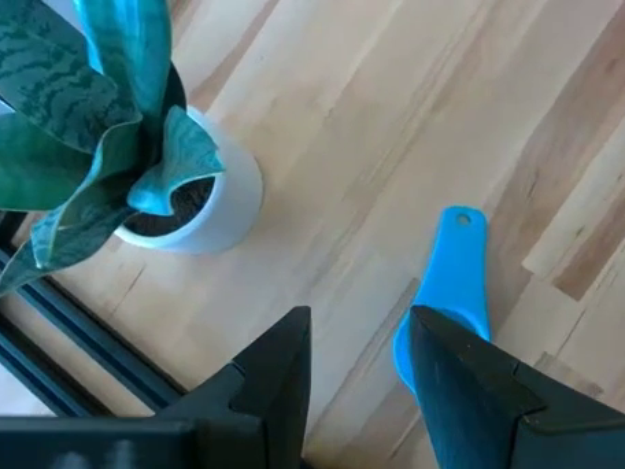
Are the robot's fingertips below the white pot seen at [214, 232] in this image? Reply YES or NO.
YES.

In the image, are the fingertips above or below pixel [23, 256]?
In the image, the fingertips are below pixel [23, 256].

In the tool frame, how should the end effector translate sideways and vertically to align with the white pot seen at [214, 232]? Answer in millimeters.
Shift 86 mm left and 36 mm down.

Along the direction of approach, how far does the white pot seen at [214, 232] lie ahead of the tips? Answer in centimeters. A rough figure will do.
Approx. 19 cm.

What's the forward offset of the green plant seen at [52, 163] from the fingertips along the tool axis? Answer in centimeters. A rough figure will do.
Something like 13 cm.

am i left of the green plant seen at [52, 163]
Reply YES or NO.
NO.

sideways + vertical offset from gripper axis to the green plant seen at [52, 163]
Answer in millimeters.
You'd move 151 mm left and 20 mm up.

